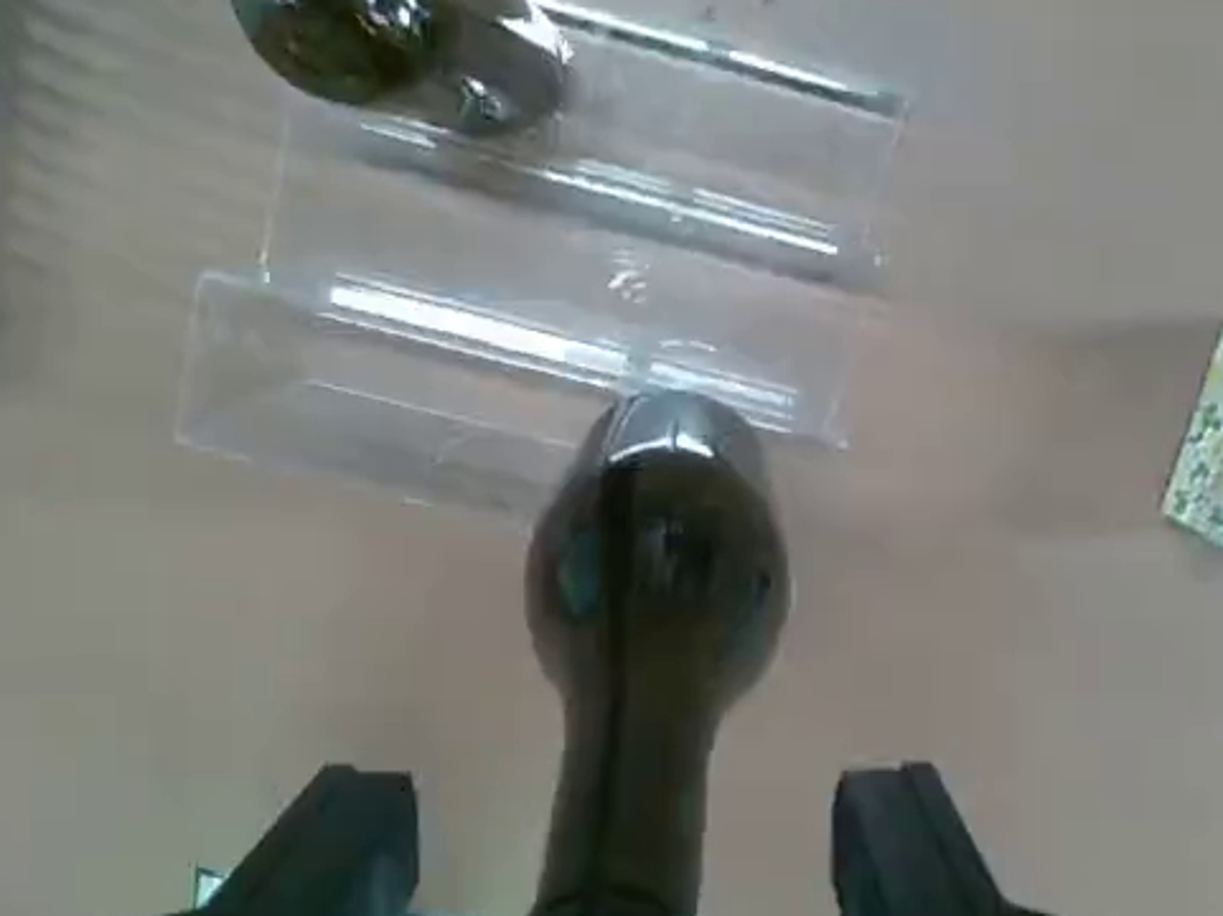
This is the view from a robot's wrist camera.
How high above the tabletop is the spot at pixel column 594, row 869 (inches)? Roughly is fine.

17 in

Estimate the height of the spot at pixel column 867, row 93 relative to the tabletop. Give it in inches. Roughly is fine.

0 in

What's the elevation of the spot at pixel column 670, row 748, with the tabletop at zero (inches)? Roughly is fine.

15 in

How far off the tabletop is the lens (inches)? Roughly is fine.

22 in

